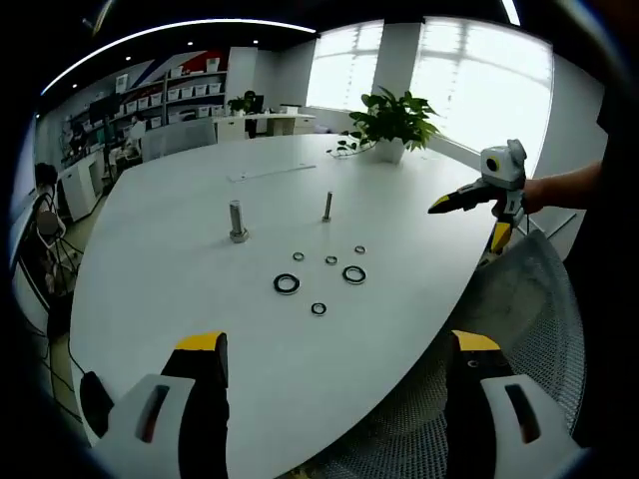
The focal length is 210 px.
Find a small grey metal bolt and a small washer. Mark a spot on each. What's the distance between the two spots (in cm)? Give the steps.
Small grey metal bolt: pixel (238, 234), depth: about 31.6 cm
Small washer: pixel (281, 289), depth: about 25.7 cm
Offset across the image: about 11.4 cm
Depth offset = 31.6 - 25.7 = 5.9 cm
Distance = sqrt(offset across the image^2 + depth offset^2) = sqrt(11.4^2 + 5.9^2) = 12.8 cm
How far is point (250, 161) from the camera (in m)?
0.665
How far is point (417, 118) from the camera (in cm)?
75.9
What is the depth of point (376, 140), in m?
0.820
